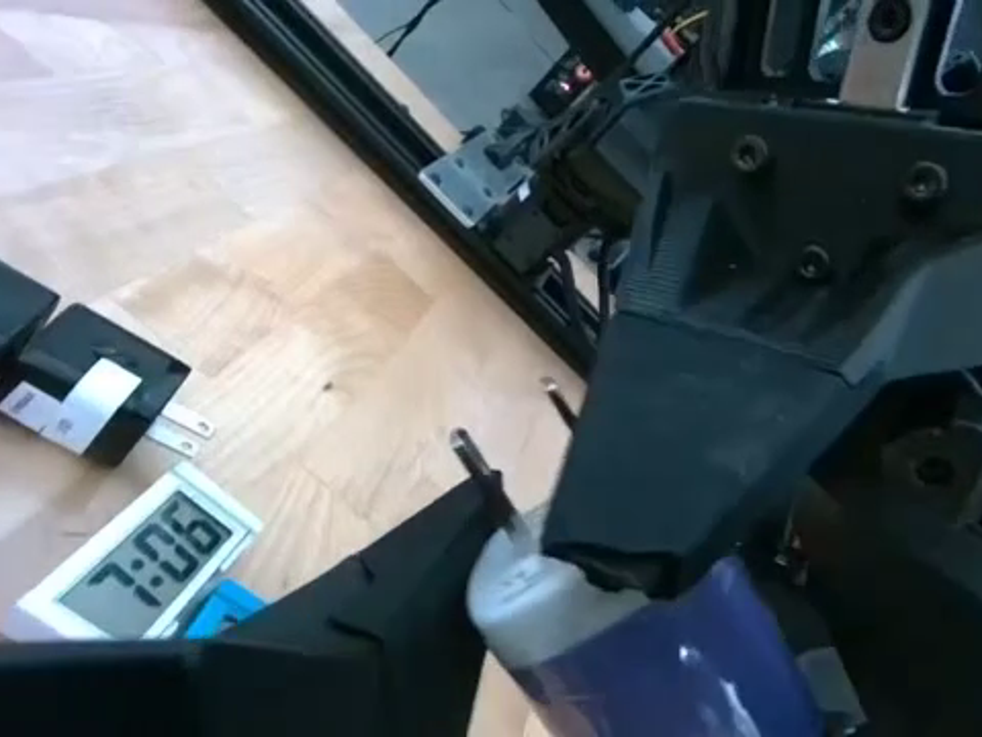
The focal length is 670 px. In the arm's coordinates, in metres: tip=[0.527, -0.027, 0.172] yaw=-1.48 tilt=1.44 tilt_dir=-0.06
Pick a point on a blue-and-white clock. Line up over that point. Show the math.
Blue-and-white clock: pixel (142, 557)
Where the gripper would land: (647, 491)
Gap right in the image ≈ -0.045 m
Gap up in the image ≈ 0.050 m (measured in the arm's xy plane; from this camera angle, the point appears below the landing spot)
Image right, in the arm's axes = (cos(yaw), sin(yaw)) = (cos(-1.48), sin(-1.48)) = (0.091, -0.996)
Image up, in the arm's axes = (-sin(yaw), cos(yaw)) = (0.996, 0.091)
Move = gap right × image right + gap up × image up = -0.045 × (0.091, -0.996) + 0.050 × (0.996, 0.091) = (0.046, 0.049) m
Goal = tip + move = (0.527, -0.027) + (0.046, 0.049) = (0.573, 0.022) m
Distance to move = √(0.046² + 0.049²) = 0.067 m
Already lined up (within 0.02 m)? 0.067 ≥ 0.02, so no
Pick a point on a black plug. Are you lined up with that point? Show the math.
Black plug: pixel (93, 394)
Where the gripper would land: (647, 491)
Gap right in the image ≈ -0.083 m
Gap up in the image ≈ 0.076 m
Image right, in the arm's axes = (cos(yaw), sin(yaw)) = (cos(-1.48), sin(-1.48)) = (0.091, -0.996)
Image up, in the arm's axes = (-sin(yaw), cos(yaw)) = (0.996, 0.091)
Move = gap right × image right + gap up × image up = -0.083 × (0.091, -0.996) + 0.076 × (0.996, 0.091) = (0.068, 0.090) m
Goal = tip + move = (0.527, -0.027) + (0.068, 0.090) = (0.595, 0.063) m
Distance to move = √(0.068² + 0.090²) = 0.113 m
Lined up (within 0.02 m)? 0.113 ≥ 0.02, so no
